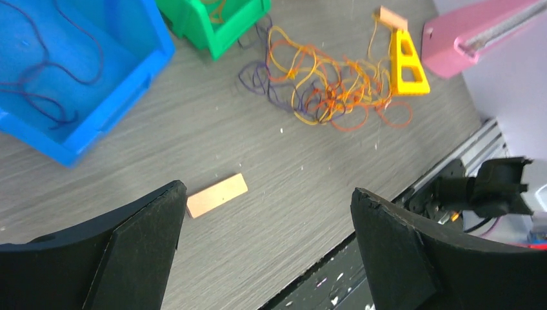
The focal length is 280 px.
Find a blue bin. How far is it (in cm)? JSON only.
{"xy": [124, 25], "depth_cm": 27.4}
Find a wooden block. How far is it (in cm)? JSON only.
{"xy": [226, 190], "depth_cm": 33.7}
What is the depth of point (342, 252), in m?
0.421
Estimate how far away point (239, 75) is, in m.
0.380
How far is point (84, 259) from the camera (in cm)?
6.8
